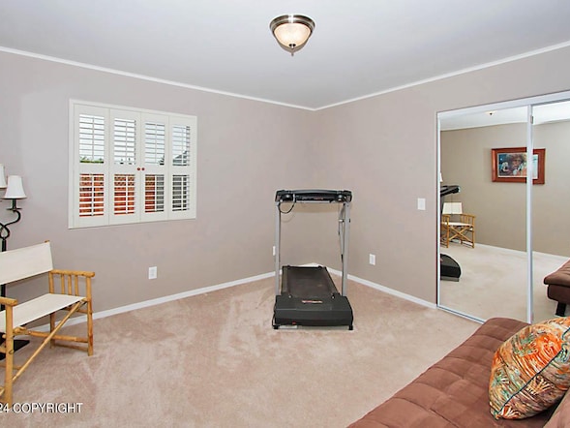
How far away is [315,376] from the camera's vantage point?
2271 mm

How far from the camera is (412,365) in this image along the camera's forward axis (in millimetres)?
2400

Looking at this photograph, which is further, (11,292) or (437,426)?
(11,292)

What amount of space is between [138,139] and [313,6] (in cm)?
217

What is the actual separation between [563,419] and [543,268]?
2.36m

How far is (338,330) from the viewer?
2923 millimetres

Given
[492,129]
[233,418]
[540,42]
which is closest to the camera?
[233,418]

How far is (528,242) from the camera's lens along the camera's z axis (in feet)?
9.15

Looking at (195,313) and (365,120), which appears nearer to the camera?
(195,313)

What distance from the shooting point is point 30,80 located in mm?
2667

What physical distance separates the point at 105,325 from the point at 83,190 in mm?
1274

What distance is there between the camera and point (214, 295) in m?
3.70

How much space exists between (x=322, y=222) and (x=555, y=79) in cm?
293

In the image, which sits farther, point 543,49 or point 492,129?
point 492,129

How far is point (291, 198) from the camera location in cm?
325

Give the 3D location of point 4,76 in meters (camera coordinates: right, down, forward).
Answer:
(-2.28, -1.12, 2.56)

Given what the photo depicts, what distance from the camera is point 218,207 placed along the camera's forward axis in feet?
12.7

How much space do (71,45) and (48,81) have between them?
1.53 feet

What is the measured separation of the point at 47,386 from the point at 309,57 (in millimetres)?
3109

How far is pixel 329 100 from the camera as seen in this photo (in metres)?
4.15

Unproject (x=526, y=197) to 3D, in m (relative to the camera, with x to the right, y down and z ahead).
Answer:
(2.10, -0.15, 2.80)

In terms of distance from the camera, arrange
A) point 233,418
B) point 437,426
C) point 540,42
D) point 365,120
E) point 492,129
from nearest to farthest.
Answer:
point 437,426 < point 233,418 < point 540,42 < point 492,129 < point 365,120

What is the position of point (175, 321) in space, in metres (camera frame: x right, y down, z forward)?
(-1.05, 1.04, 3.05)
